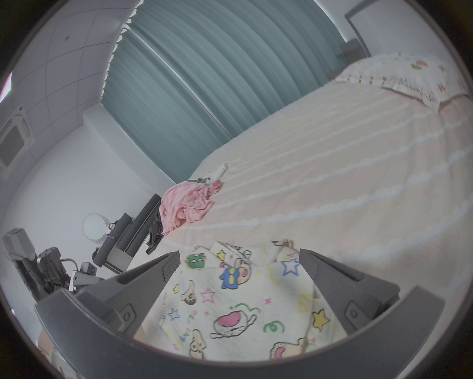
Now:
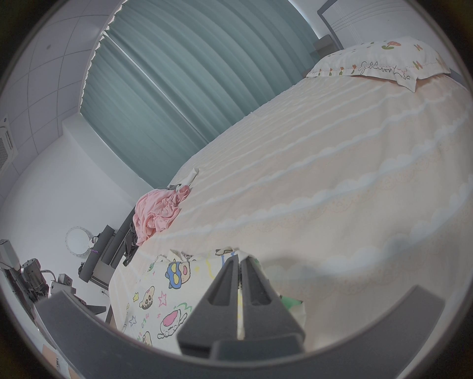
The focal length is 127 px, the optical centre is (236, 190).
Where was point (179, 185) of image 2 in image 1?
[208, 179]
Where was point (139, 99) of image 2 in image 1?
[163, 92]
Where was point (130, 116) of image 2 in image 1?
[153, 108]
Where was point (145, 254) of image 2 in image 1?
[174, 243]
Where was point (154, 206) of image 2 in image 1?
[185, 198]
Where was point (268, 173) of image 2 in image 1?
[313, 175]
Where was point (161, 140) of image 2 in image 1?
[183, 133]
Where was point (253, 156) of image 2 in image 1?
[293, 158]
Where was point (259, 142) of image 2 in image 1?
[296, 144]
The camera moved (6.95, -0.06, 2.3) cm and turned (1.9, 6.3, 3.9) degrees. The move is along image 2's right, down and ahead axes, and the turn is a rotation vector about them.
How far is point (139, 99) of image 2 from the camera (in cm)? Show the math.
Match in image 1: (163, 92)
Lens distortion: too large to triangulate
Estimated depth ~ 117.5 cm
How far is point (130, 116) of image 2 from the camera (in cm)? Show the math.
Match in image 1: (153, 108)
Lens distortion: too large to triangulate
Estimated depth ~ 132.9 cm
